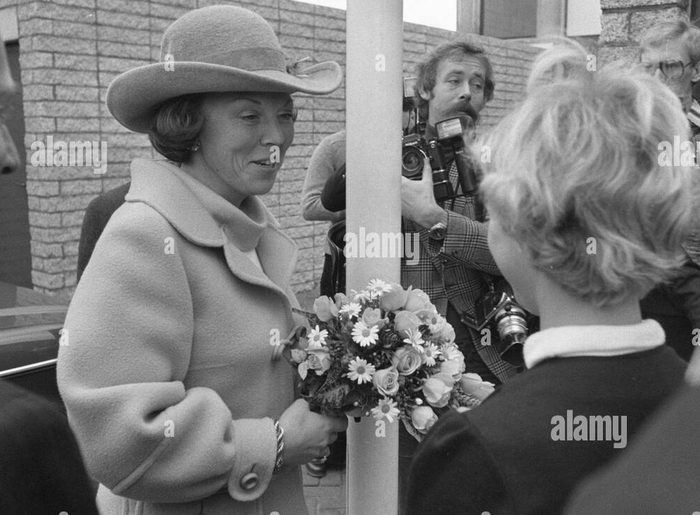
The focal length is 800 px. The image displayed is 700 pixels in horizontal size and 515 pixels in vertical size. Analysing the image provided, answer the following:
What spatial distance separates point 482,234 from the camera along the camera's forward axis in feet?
6.89

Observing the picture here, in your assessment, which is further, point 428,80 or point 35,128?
point 35,128

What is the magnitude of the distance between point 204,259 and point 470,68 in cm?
125

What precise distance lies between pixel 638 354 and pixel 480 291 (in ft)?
3.49

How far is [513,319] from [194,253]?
87 cm

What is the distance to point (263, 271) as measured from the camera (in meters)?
1.66

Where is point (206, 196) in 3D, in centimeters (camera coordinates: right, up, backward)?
(-28, 12, -156)

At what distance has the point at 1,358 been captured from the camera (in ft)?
7.23

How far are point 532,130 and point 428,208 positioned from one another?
98cm

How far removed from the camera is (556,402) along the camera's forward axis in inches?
40.4

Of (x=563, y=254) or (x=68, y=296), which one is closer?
(x=563, y=254)

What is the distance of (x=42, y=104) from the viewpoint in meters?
3.88

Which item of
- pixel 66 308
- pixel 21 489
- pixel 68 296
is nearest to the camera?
pixel 21 489

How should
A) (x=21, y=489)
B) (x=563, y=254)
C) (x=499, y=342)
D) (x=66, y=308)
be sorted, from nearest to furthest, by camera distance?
(x=21, y=489) < (x=563, y=254) < (x=499, y=342) < (x=66, y=308)

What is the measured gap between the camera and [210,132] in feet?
5.24

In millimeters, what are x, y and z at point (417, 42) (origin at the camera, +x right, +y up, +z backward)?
(391, 1238, -4622)

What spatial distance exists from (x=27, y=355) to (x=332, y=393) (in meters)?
1.17

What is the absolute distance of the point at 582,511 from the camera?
1.16 ft

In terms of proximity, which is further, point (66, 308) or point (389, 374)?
point (66, 308)

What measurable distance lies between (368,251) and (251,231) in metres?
0.25

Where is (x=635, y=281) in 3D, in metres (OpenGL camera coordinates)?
(0.39, -0.03, -1.09)

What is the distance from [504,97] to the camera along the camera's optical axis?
3.42 meters

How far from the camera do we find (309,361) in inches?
59.0
